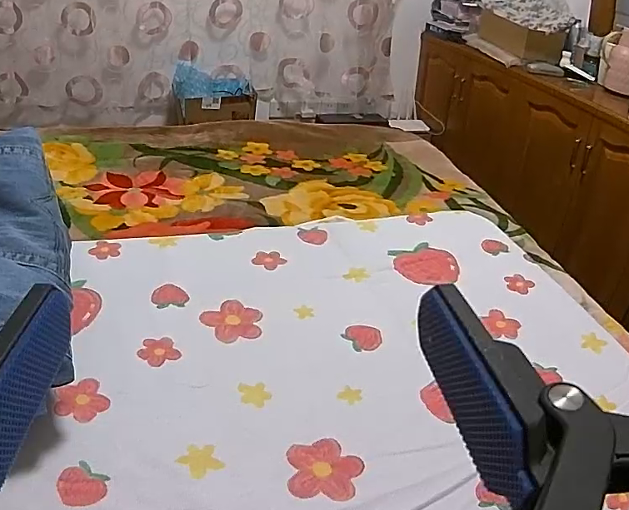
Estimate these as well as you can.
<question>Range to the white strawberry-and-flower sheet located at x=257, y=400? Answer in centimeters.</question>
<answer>It's roughly 37.4 centimeters from the lens.</answer>
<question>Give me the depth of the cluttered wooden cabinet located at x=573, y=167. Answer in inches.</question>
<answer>It's about 62.3 inches away.</answer>
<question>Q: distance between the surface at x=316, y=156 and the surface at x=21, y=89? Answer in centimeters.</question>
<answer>About 135.5 centimeters apart.</answer>
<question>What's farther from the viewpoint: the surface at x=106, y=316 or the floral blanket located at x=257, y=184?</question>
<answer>That's the floral blanket located at x=257, y=184.</answer>
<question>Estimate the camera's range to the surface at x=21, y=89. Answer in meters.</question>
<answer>I'd say 1.843 meters.</answer>
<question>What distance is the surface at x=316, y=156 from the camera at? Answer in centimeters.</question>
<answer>Estimated at 147.0 centimeters.</answer>
